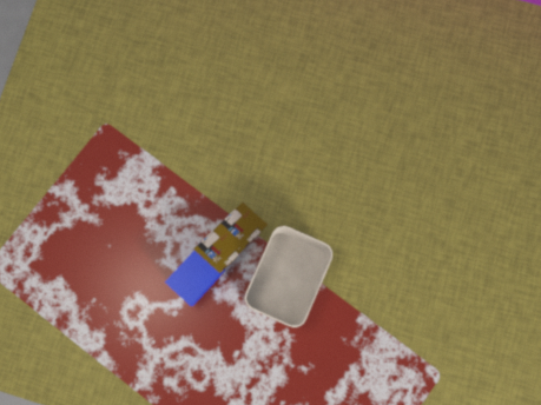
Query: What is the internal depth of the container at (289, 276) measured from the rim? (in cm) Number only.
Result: 6.2
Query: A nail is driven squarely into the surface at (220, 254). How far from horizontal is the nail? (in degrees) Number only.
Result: 64
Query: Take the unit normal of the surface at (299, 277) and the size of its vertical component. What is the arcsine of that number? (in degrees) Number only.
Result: 90
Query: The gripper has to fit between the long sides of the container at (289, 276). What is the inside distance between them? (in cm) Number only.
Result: 9.1
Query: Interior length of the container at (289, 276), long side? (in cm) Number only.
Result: 12.9
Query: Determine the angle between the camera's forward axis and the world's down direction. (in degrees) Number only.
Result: 11
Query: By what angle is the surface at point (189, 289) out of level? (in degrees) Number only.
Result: 0
